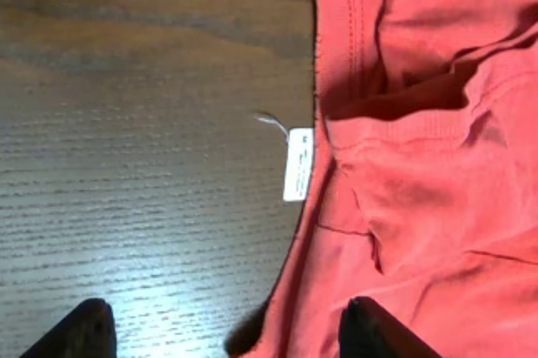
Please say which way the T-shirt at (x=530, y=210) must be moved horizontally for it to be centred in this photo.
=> Left
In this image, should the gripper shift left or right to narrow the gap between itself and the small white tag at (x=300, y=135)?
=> Right
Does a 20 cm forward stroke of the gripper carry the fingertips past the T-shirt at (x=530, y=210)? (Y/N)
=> Y
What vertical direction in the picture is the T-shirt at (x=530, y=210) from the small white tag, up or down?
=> Down
